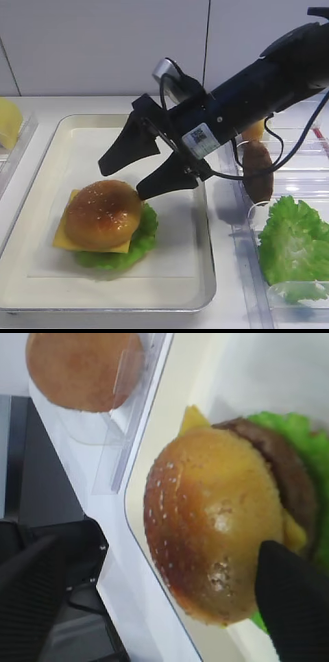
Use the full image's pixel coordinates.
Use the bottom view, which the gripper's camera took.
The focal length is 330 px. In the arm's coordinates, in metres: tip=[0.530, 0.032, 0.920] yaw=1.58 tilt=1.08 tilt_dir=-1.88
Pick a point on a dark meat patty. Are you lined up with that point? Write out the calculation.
Dark meat patty: at (290, 473)
Where the gripper would land, going straight down: (207, 548)
Error right in the image ≈ 0.009 m
Error up in the image ≈ 0.029 m
Image right, in the arm's axes = (cos(yaw), sin(yaw)) = (cos(1.58), sin(1.58)) = (-0.009, 1.000)
Image up, in the arm's axes = (-sin(yaw), cos(yaw)) = (-1.000, -0.009)
Move = error right · image right + error up · image up = 0.009 · (-0.009, 1.000) + 0.029 · (-1.000, -0.009) = (-0.029, 0.009) m
New position = tip + move = (0.530, 0.032) + (-0.029, 0.009) = (0.501, 0.041) m
Length of the move = √((-0.029)² + 0.009²) = 0.030 m
Lined up (within 0.02 m)? 0.030 ≥ 0.02, so no
